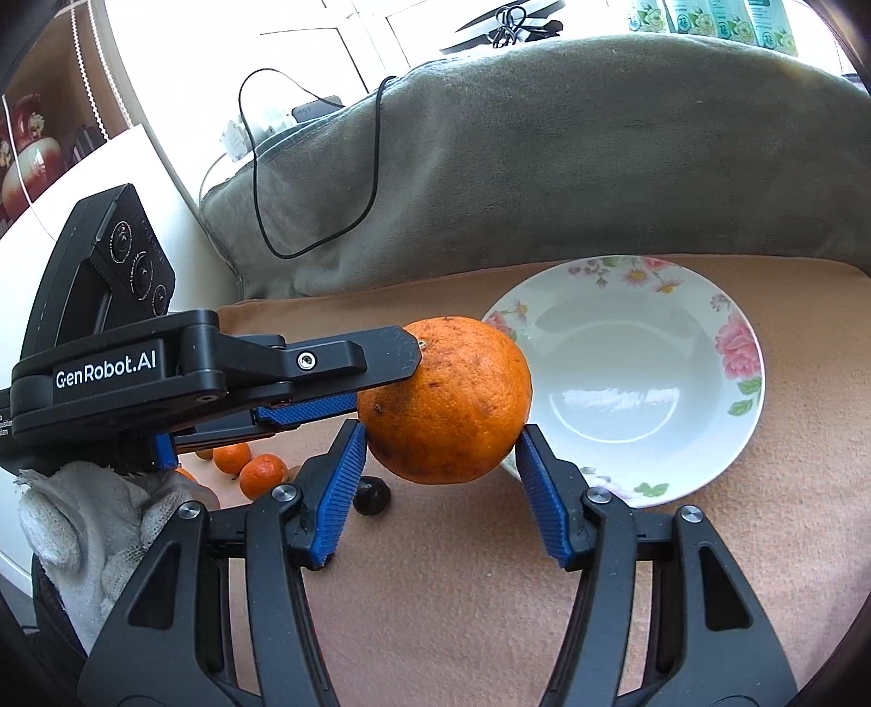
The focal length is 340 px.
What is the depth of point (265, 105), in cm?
28.0
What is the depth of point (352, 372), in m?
0.093
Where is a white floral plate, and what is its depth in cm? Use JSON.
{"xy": [645, 364], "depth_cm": 17.6}
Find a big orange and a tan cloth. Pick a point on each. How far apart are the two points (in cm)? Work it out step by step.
Big orange: pixel (442, 426), depth ≈ 10.9 cm
Tan cloth: pixel (442, 602), depth ≈ 13.0 cm
Gap in the image plane ≈ 10.1 cm
Depth gap = 13.0 − 10.9 = 2.1 cm
Total distance = √(gap in the image plane² + depth gap²) = √(10.1² + 2.1²) = 10.3 cm
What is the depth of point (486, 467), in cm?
11.5
